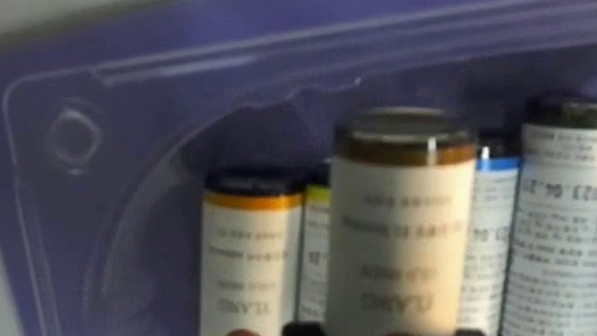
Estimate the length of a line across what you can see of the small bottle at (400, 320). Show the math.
Actual size ~ 2.5 cm
Endpoints: (325, 312), (457, 326)
Size in the image = sqrt((457 - 325)**2 + (326 - 312)**2) = 133 px
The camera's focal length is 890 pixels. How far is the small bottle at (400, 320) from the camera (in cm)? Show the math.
Depth = focal length * actual size / size in the image = 890 * 2.5 / 133 = 16.7 cm
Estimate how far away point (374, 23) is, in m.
0.22
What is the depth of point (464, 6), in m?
0.21
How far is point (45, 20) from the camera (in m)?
0.23
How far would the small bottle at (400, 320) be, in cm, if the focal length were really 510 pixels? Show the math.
Depth = focal length * actual size / size in the image = 510 * 2.5 / 133 = 9.6 cm
